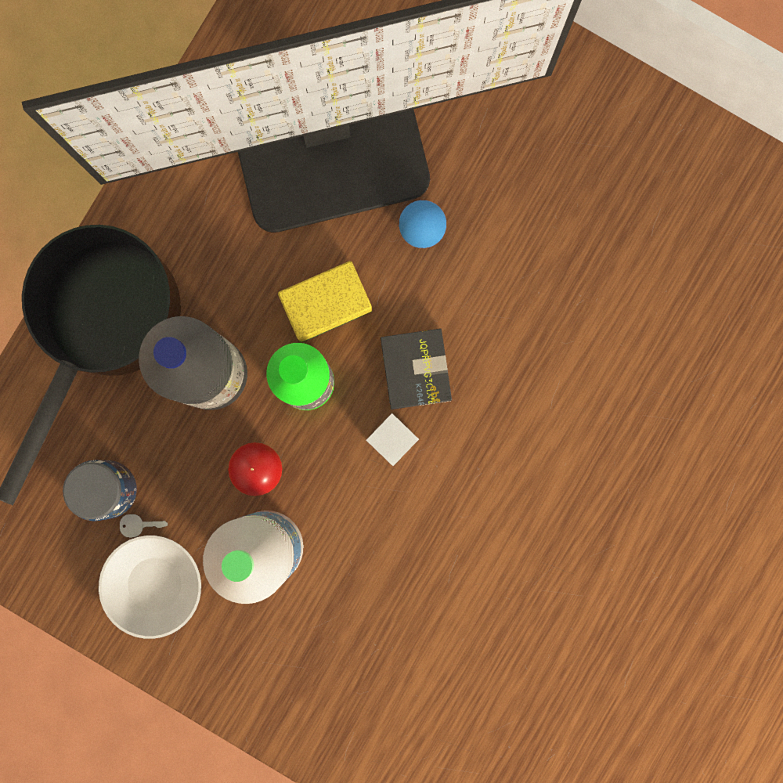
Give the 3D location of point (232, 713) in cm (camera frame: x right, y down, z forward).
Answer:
(-18.9, 38.4, 162.3)

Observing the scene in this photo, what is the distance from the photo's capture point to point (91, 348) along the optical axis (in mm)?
1643

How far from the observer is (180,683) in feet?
5.33

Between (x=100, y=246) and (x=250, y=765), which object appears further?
(x=250, y=765)

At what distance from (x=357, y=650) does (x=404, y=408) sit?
0.29 metres

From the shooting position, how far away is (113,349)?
5.389 ft

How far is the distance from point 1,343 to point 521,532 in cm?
132.2

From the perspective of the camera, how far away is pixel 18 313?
8.449 ft

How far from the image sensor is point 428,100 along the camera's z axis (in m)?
1.53

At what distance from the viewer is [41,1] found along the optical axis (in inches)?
102.68

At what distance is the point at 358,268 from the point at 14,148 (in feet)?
3.94

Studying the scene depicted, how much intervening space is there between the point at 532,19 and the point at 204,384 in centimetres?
48.9

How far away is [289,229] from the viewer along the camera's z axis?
64.91 inches

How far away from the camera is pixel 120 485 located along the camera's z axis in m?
1.55

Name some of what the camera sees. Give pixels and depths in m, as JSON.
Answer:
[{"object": "jar", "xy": [99, 489], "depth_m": 1.540}, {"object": "bottle", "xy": [300, 377], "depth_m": 1.429}]

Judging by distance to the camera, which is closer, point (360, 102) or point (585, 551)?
point (360, 102)

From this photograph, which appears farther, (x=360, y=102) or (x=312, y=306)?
(x=312, y=306)

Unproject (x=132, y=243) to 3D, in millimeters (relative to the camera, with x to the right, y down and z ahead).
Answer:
(-309, -177, 1627)
